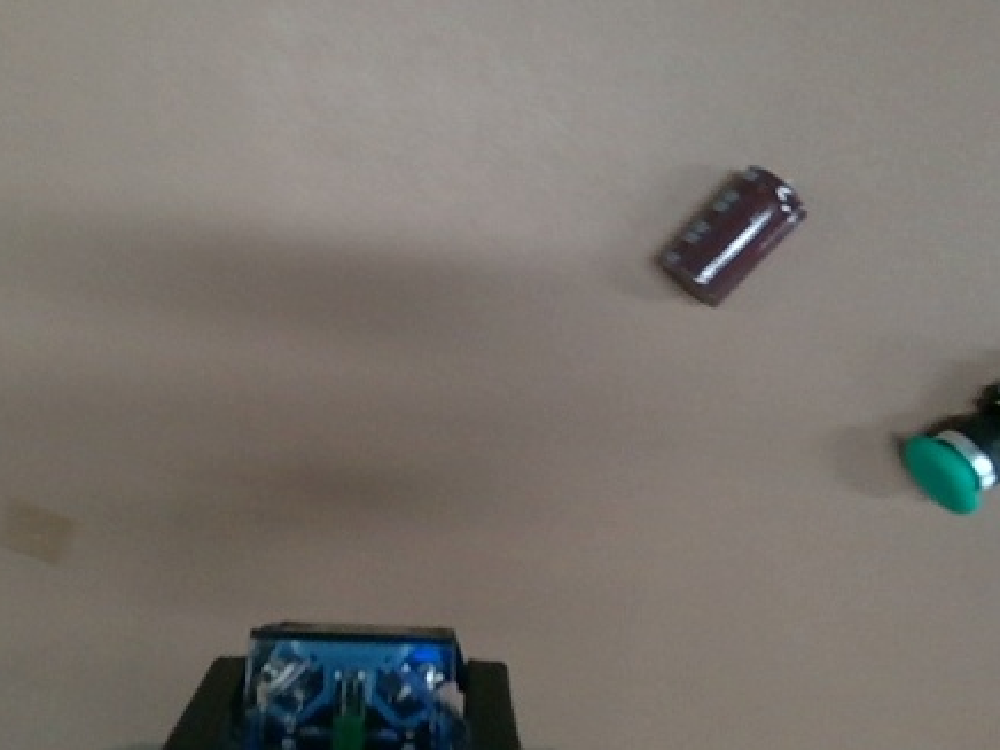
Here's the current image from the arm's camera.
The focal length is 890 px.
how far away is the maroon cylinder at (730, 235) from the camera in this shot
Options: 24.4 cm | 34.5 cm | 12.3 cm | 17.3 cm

34.5 cm

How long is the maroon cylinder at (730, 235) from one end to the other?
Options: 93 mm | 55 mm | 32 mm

55 mm

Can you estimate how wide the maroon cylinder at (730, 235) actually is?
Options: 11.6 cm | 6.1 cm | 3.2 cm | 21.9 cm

3.2 cm

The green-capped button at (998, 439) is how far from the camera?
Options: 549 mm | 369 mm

369 mm

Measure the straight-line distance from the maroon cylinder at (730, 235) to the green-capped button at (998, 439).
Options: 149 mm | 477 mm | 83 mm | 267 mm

149 mm

